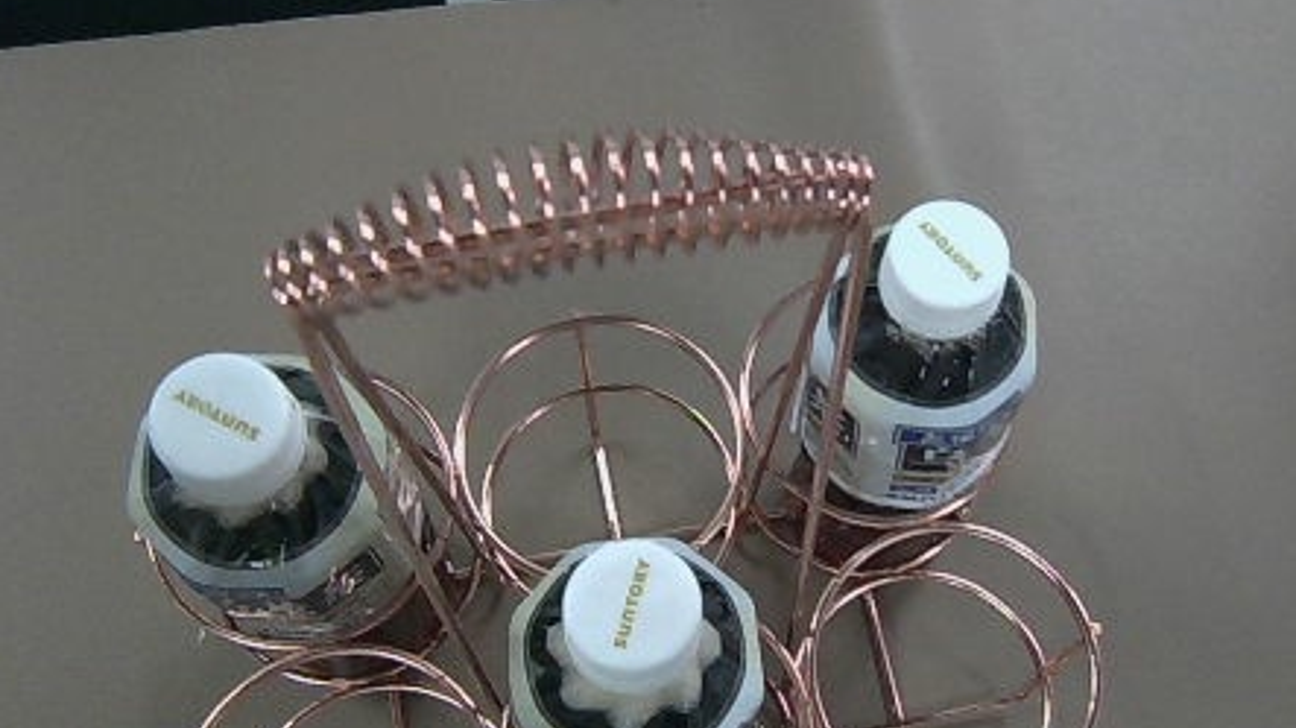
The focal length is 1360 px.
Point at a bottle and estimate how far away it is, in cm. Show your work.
Location: (633, 641)
Opposite edges: (510, 706), (759, 706)
Size in pixels = 759 - 510 = 249 px
Actual size: about 6.1 cm
Depth = focal length * actual size / size in pixels = 1360 * 6.1 / 249 = 33.3 cm
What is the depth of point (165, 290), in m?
0.554
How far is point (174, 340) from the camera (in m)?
0.544
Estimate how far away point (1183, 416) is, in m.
0.508
